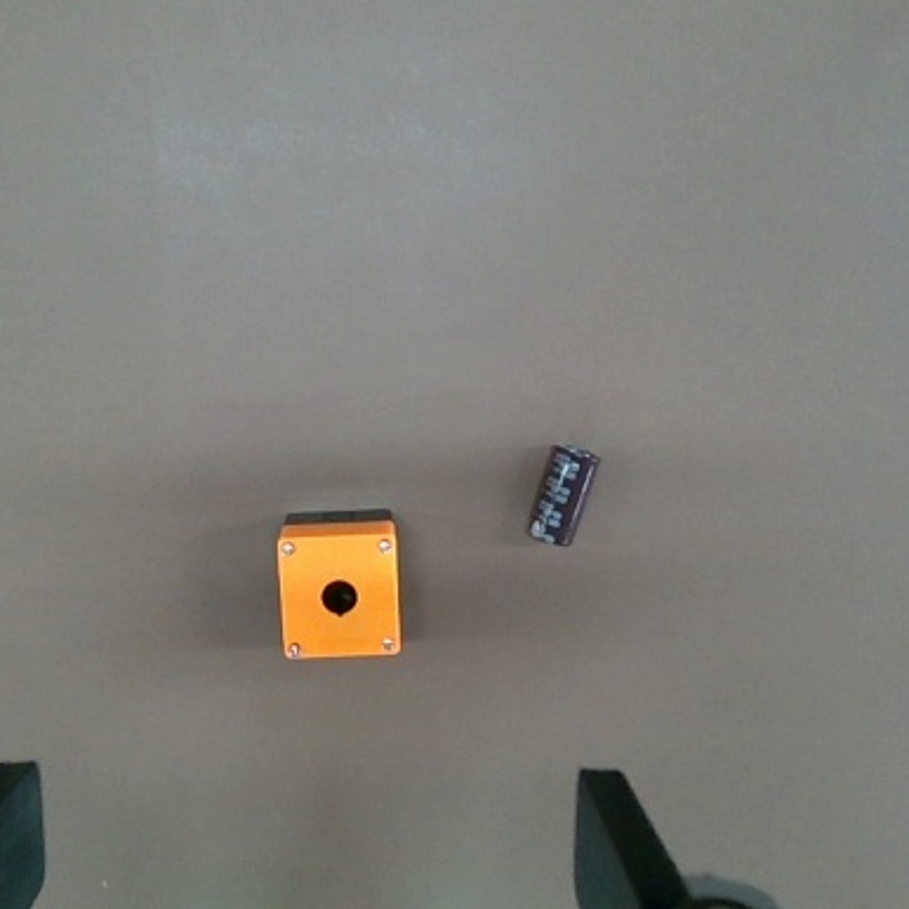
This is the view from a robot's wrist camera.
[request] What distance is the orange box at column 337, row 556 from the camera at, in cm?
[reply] The camera is 55.3 cm from the orange box at column 337, row 556.
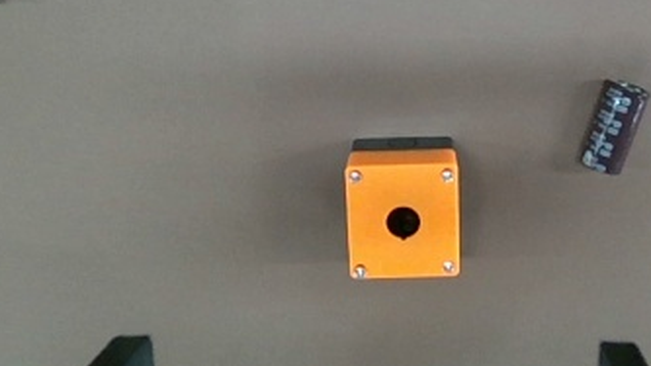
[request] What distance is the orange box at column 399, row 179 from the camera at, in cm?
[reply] The camera is 48.1 cm from the orange box at column 399, row 179.
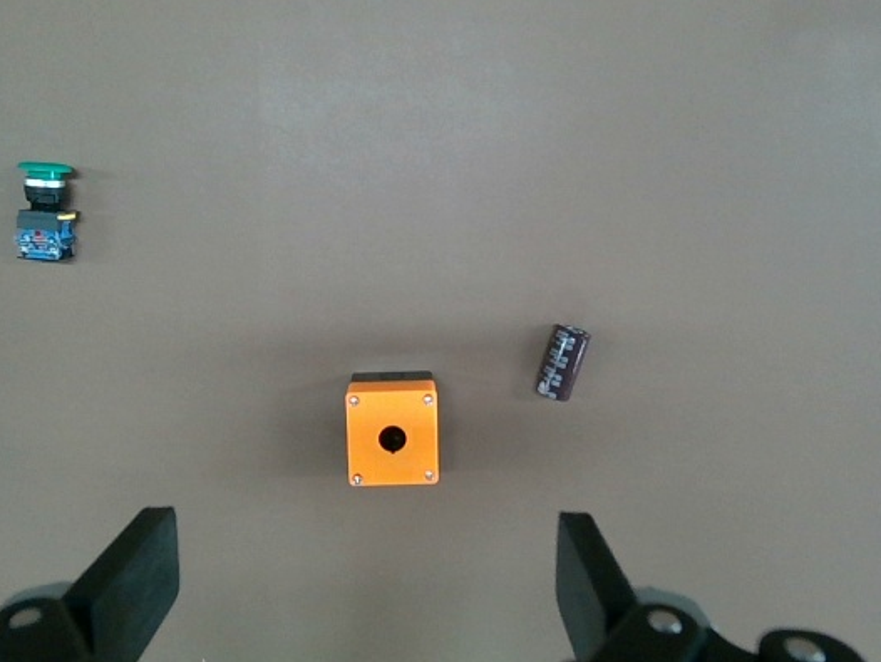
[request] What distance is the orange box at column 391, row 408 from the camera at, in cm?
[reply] The camera is 51.2 cm from the orange box at column 391, row 408.
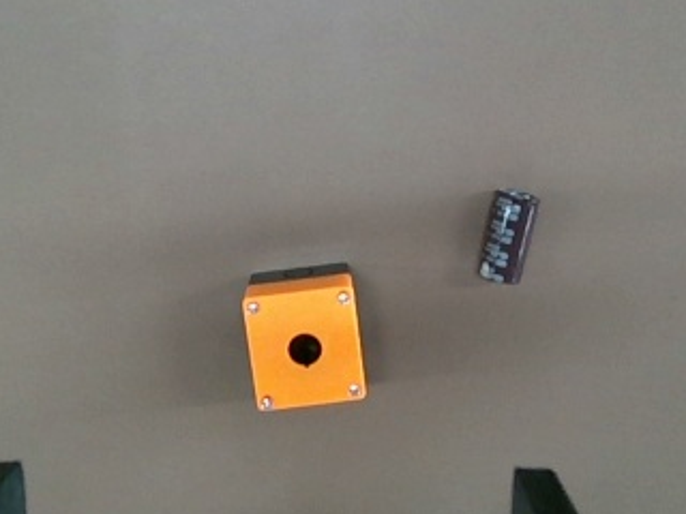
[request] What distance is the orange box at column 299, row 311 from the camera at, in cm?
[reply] The camera is 53.3 cm from the orange box at column 299, row 311.
